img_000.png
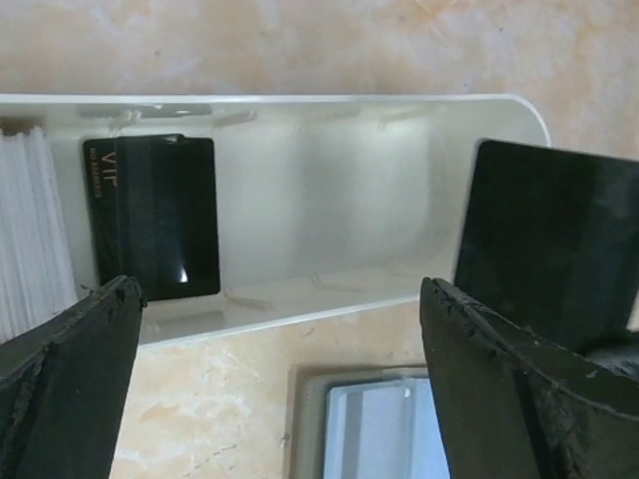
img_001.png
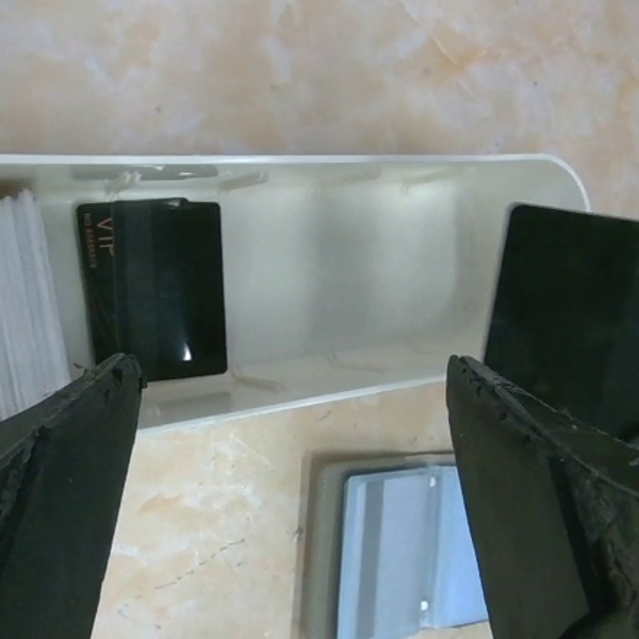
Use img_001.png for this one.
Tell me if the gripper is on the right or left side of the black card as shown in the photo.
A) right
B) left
A) right
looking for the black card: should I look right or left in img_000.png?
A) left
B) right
A) left
